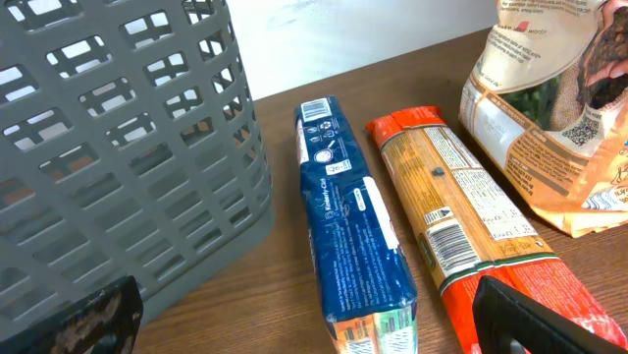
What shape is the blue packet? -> The blue packet is long and narrow, roughly like a bar.
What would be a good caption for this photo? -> A grey basket and some colourful food-style packages on a wooden surface.
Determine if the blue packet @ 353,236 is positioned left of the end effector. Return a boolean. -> False
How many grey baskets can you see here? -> There is one grey basket.
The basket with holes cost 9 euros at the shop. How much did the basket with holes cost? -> 9 euros
